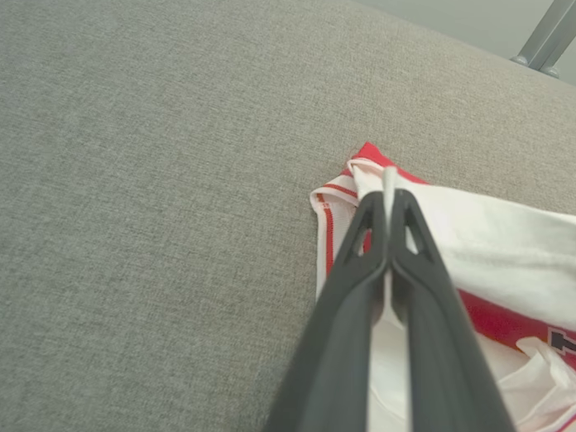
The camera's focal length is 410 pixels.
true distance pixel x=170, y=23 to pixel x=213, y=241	7 inches
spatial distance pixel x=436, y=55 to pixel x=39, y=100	12 inches
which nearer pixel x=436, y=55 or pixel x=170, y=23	pixel x=170, y=23
